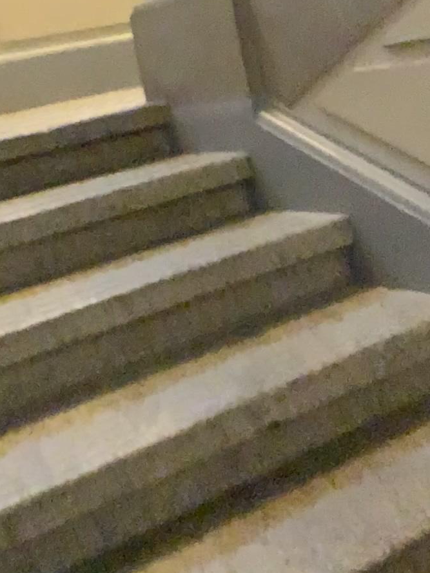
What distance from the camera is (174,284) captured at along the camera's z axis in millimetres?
2053

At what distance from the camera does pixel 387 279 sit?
225 cm

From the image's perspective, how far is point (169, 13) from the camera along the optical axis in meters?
2.64

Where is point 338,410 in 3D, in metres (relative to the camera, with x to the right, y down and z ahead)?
(0.22, 0.22, 1.90)

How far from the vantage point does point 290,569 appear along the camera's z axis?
1485mm

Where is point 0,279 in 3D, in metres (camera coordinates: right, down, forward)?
(-0.45, -0.01, 2.20)

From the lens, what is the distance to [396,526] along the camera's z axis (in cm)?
155

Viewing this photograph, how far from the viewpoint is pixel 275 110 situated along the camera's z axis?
246 centimetres

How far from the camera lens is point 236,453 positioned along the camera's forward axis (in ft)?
5.84

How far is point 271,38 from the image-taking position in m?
2.41

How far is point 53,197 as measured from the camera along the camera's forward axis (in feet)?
7.77

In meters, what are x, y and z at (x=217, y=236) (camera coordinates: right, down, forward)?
(0.01, -0.11, 2.30)
